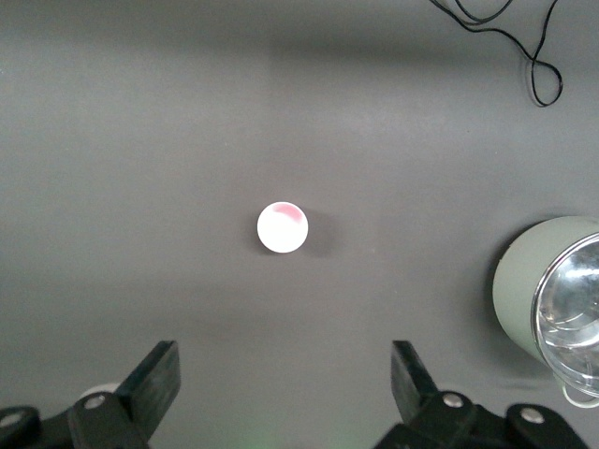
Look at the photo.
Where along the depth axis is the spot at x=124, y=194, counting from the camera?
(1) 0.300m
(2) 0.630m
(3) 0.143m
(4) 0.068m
2
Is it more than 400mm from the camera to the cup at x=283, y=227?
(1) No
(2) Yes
2
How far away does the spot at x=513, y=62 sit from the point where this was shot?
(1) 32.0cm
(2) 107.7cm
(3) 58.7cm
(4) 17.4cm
3
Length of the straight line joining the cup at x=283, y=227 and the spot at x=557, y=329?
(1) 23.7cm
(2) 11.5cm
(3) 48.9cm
3
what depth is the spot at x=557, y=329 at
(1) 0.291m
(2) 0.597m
2
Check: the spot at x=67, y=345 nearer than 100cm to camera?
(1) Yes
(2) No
1
